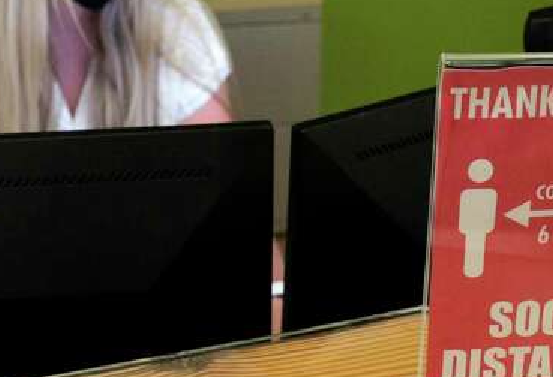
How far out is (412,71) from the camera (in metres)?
3.65

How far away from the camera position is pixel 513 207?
610 mm

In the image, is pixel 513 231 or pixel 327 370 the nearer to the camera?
pixel 513 231

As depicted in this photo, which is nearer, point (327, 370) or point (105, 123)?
point (327, 370)

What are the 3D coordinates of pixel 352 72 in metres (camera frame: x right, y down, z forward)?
(0.27, -0.42, 3.59)

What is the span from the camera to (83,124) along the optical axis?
1.57 m

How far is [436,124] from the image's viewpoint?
1.90 feet

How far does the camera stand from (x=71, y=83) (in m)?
1.56

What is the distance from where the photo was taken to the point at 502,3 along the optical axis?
3.65m

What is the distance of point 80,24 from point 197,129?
89cm

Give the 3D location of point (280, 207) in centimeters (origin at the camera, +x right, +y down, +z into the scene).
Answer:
(0, 2, 93)

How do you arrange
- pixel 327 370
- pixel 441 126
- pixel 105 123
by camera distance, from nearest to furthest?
1. pixel 441 126
2. pixel 327 370
3. pixel 105 123

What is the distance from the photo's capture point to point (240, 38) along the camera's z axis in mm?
2898

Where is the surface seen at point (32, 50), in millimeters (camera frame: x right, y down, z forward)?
(-372, -210, 1454)

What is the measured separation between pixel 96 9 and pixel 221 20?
54.4 inches

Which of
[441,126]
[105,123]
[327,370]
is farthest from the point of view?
[105,123]

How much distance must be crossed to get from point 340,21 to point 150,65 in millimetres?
2021

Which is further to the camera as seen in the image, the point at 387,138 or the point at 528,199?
the point at 387,138

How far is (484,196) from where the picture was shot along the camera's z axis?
1.98 ft

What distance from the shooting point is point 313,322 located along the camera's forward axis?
81cm

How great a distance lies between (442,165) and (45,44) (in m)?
1.00

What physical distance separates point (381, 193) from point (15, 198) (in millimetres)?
285

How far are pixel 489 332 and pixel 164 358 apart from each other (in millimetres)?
236
